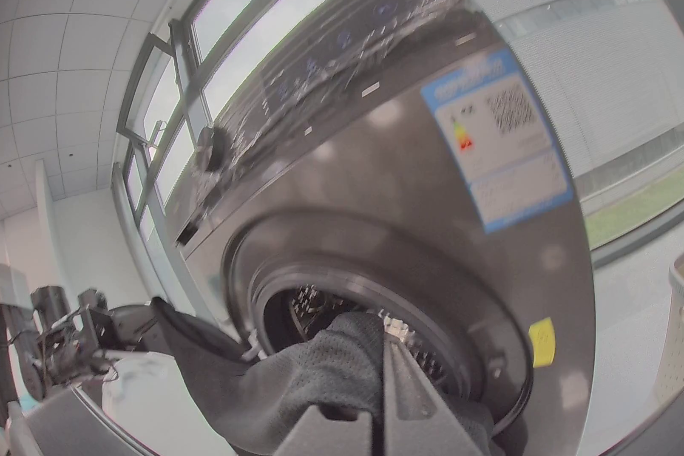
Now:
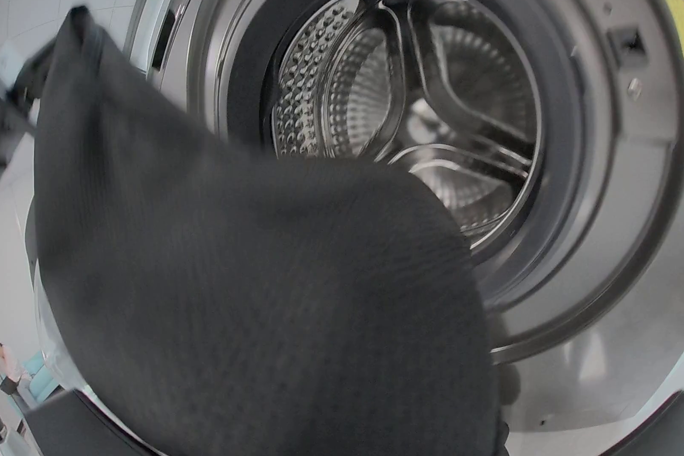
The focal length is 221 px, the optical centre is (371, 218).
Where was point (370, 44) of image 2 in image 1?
hidden
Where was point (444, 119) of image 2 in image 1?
hidden
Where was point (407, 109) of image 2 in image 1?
hidden
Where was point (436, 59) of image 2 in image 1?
hidden
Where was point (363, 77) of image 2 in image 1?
hidden
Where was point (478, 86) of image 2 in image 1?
hidden
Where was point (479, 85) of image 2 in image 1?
hidden
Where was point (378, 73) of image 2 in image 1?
hidden
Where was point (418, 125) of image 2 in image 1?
hidden
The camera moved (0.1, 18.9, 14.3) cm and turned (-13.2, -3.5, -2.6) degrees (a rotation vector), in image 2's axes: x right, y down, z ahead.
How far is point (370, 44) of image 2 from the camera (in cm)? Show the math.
Match in image 1: hidden, so can't triangulate
Estimated depth ≈ 37.2 cm
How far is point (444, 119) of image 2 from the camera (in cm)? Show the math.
Match in image 1: hidden, so can't triangulate
Estimated depth ≈ 35.6 cm
